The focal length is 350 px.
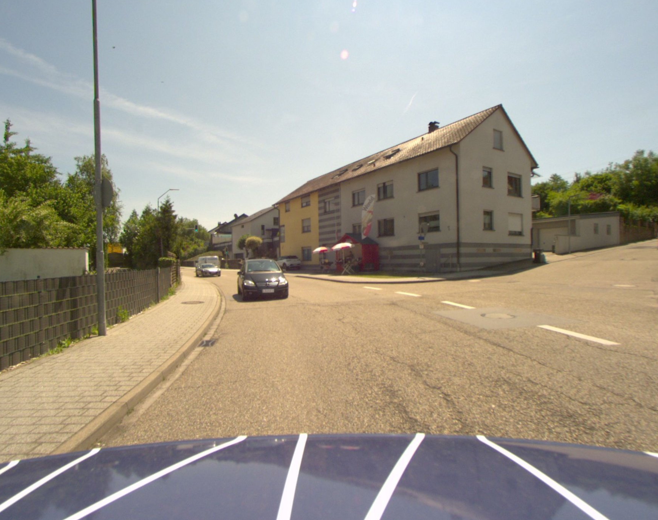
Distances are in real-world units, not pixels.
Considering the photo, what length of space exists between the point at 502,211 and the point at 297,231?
65.9 feet

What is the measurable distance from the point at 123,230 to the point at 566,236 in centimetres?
3639

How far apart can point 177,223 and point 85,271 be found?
26.2ft

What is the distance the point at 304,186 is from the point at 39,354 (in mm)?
38091

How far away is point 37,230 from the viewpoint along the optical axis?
1369 centimetres

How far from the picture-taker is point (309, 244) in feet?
116

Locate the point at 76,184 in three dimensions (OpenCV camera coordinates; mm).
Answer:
(-17154, -5145, 22221)

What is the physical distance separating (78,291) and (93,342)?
1.06 m

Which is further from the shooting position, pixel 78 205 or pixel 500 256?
pixel 500 256

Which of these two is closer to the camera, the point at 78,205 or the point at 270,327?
the point at 270,327

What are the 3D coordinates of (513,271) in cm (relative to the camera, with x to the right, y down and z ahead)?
(1076, 65, 2130)

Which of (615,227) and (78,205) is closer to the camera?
(78,205)

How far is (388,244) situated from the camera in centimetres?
2620

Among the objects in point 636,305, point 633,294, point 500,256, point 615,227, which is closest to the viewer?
point 636,305

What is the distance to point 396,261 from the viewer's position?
2555 centimetres

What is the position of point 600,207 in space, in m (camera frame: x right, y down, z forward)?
(27.78, -5.40, 37.98)

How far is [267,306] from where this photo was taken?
12.0 meters

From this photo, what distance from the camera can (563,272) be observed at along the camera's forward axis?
63.5 ft

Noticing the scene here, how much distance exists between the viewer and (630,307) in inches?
382

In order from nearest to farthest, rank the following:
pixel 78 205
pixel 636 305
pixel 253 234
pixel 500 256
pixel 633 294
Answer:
pixel 636 305 → pixel 633 294 → pixel 78 205 → pixel 500 256 → pixel 253 234

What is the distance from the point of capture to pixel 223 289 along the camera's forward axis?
767 inches

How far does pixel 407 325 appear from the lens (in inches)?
324

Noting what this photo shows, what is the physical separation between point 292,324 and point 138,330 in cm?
358
